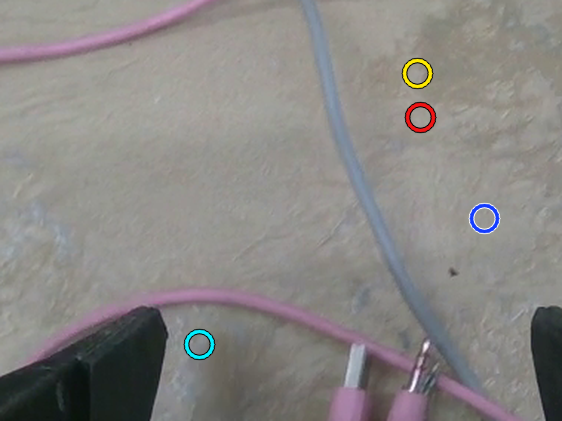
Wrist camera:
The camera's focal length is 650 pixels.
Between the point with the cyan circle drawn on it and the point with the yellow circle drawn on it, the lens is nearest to the point with the cyan circle drawn on it.
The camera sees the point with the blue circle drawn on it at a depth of 20.0 centimetres.
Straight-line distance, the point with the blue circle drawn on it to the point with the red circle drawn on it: 4.1 centimetres.
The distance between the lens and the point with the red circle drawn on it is 21.4 centimetres.
